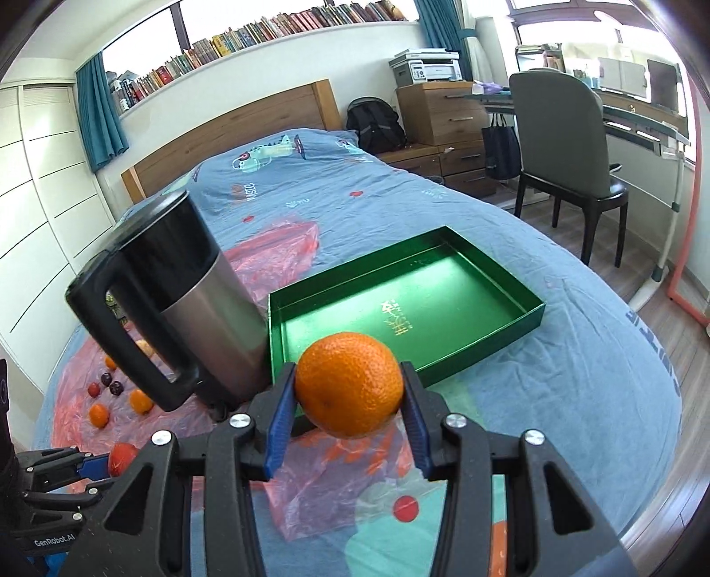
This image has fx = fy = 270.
### what is distance of the spot at (449, 161) to the camera
149.7 centimetres

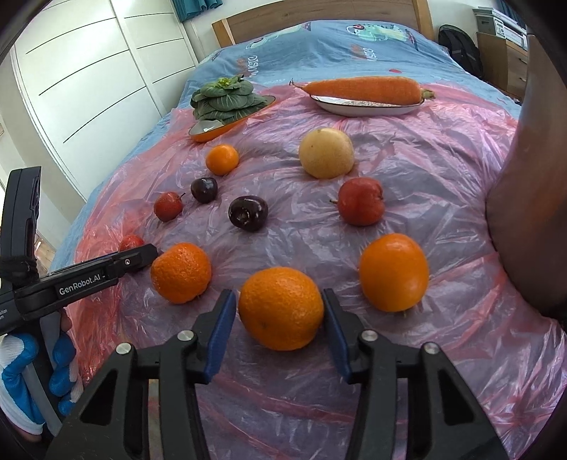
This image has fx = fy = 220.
### what is distance of the spot at (220, 415) to the camera
8.5 centimetres

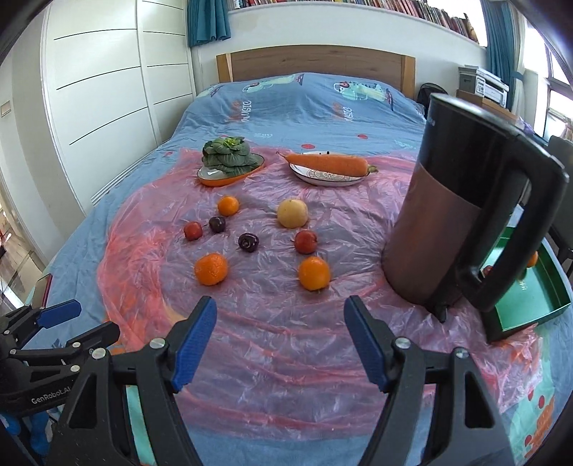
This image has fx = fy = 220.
### what is distance of the spot at (465, 223) to the camera
15.0 centimetres

